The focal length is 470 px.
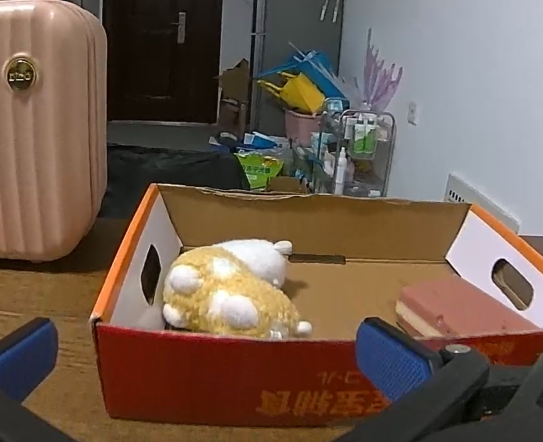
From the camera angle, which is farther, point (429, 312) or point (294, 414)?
point (429, 312)

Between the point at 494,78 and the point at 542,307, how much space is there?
111.9 centimetres

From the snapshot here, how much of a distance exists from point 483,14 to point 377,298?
1232 millimetres

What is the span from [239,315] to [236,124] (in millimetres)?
4172

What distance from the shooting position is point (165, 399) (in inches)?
9.59

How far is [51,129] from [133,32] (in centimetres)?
453.7

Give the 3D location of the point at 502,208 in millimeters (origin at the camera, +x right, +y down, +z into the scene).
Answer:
(649, -31, 1200)

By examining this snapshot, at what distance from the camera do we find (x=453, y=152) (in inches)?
59.06

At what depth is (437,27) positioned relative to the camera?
5.131 feet

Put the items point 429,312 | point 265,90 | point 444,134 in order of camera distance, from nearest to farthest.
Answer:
point 429,312, point 444,134, point 265,90

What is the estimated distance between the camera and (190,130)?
4568mm

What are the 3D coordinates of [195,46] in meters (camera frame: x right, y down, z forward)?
(-0.733, -1.756, 4.465)

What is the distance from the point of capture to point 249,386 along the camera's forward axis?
243 mm

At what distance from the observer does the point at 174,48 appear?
443.8cm

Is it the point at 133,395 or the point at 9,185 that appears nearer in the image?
the point at 133,395

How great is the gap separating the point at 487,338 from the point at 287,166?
252.0 centimetres

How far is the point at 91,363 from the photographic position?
0.963ft

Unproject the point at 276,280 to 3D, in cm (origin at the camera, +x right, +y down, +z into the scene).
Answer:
(0.5, 4.8, 37.6)

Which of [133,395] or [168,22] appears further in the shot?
[168,22]

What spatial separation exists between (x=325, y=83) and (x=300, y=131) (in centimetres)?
35.8

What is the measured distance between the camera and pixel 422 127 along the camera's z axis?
1746mm

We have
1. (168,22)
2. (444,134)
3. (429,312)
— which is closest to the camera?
(429,312)

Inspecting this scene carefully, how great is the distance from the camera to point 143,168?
1.20 meters
